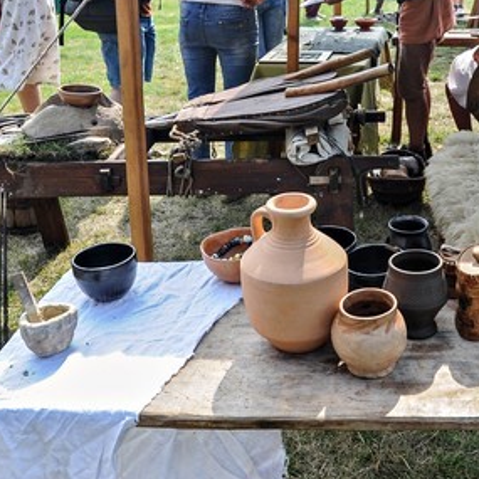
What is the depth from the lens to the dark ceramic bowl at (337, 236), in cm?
196.4
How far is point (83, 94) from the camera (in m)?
3.046
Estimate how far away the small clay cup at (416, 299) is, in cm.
161.0
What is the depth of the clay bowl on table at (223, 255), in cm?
195.1
